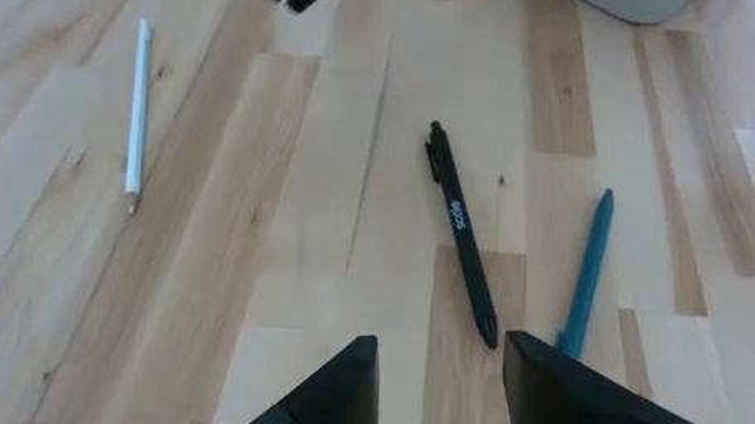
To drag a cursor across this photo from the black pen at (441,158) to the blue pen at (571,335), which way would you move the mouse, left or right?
Right.
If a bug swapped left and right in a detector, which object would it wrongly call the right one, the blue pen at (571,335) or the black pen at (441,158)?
The black pen.
